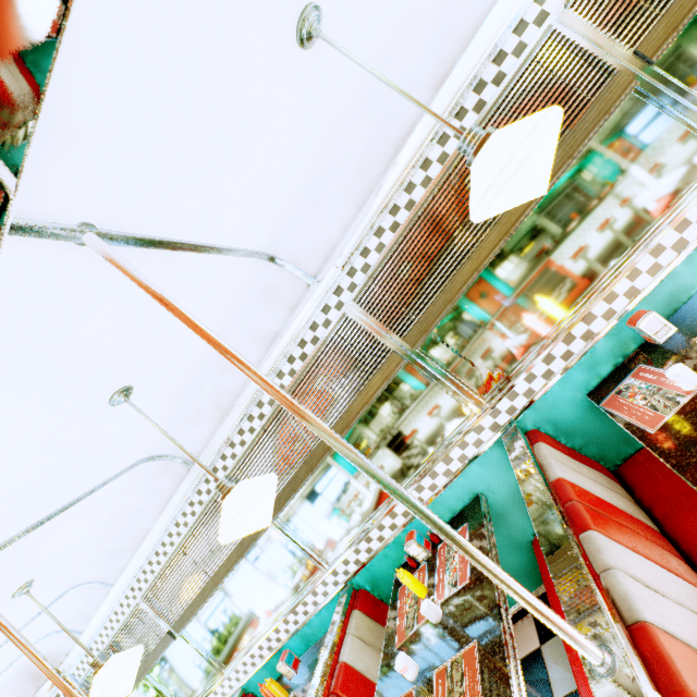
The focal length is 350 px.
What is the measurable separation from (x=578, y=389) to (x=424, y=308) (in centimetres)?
112

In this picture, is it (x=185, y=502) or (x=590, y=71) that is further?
(x=185, y=502)

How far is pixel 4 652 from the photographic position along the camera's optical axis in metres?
3.22

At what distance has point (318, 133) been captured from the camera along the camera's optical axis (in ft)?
6.19

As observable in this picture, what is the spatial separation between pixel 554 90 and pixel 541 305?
1.22 m

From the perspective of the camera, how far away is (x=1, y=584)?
2275 mm

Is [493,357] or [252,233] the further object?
[493,357]

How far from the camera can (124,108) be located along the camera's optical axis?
994mm

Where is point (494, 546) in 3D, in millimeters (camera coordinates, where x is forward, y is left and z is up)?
(2092, -879, -1186)

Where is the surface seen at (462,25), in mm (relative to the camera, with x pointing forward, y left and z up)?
(1947, -636, 1804)

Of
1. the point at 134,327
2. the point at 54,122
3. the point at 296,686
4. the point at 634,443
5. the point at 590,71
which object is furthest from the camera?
the point at 296,686

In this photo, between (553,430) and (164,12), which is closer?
(164,12)

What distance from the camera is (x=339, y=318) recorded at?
256cm

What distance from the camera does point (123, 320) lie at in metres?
1.58

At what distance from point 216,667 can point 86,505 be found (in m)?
2.56

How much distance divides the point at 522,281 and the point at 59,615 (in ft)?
18.4

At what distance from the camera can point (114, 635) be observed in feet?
13.1

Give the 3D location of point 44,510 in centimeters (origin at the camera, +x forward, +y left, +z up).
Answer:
(210, 184, -98)

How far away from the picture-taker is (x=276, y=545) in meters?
3.22

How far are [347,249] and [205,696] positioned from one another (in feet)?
16.3

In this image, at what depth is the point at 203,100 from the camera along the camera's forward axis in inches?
46.6

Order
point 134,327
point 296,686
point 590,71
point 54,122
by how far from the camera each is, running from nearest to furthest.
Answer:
point 54,122, point 134,327, point 590,71, point 296,686

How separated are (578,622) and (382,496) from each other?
1813 mm
